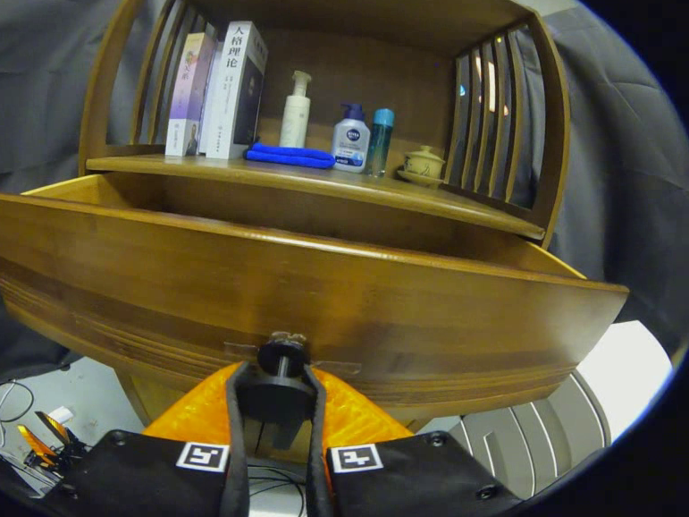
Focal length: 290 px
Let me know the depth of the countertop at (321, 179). 11 inches
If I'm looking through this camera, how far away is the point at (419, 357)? 6 inches
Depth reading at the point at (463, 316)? 6 inches
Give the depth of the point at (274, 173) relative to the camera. 10 inches
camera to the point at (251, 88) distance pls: 15 inches
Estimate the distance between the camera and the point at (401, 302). 6 inches
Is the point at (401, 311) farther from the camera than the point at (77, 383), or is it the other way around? The point at (77, 383)
